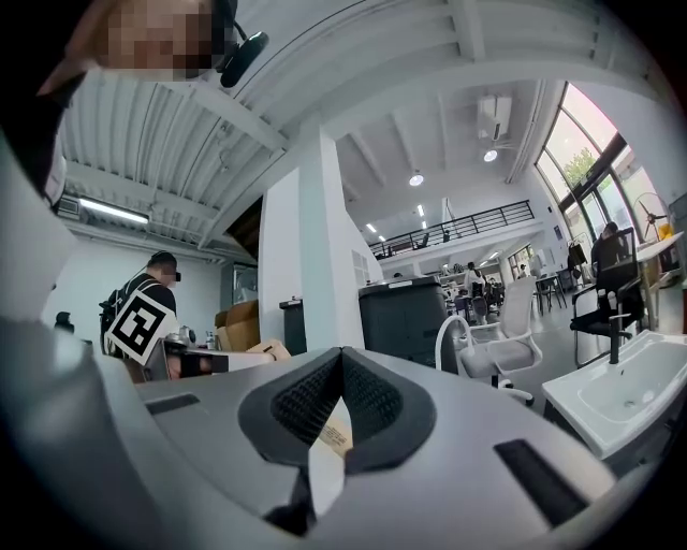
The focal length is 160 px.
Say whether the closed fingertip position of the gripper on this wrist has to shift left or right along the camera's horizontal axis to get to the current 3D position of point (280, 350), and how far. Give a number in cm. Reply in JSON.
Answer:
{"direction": "left", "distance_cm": 7.8}

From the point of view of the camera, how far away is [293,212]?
6.084 feet

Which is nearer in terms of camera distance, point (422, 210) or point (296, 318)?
point (296, 318)

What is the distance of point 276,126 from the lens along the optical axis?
1.178 metres

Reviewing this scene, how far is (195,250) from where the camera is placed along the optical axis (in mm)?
2663

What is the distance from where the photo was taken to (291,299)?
62.15 inches

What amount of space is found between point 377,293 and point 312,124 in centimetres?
145.1

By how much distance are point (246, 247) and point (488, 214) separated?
7.184 meters

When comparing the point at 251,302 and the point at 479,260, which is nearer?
the point at 251,302

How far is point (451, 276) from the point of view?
15.662 feet

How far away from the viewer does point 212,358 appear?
0.425ft

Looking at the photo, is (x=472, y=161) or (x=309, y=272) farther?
(x=472, y=161)

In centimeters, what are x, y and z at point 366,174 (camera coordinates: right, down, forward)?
(76.2, -344.0, 524.5)

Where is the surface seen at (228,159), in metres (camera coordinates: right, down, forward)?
(-1.305, -1.251, 1.368)

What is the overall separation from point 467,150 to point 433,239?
10.967ft

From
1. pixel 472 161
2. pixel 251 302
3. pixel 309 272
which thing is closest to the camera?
pixel 309 272

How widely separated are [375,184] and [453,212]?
3070 millimetres

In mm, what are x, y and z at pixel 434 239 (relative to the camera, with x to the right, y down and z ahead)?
(3246, -1187, 5439)

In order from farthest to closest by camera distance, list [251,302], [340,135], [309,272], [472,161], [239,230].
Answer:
[472,161] → [239,230] → [251,302] → [340,135] → [309,272]

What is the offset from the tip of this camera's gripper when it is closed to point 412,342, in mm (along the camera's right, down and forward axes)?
(380, 337, 713)

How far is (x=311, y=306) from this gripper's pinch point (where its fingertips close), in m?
0.695

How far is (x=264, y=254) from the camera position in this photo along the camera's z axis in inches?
59.19

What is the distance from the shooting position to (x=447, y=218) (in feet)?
17.803

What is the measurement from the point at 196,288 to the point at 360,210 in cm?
592.5

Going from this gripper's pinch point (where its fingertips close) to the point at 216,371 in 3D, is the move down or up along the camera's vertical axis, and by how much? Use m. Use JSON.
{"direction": "down", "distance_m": 0.052}

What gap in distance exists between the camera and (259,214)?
7.145 ft

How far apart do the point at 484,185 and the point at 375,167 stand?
401.7 cm
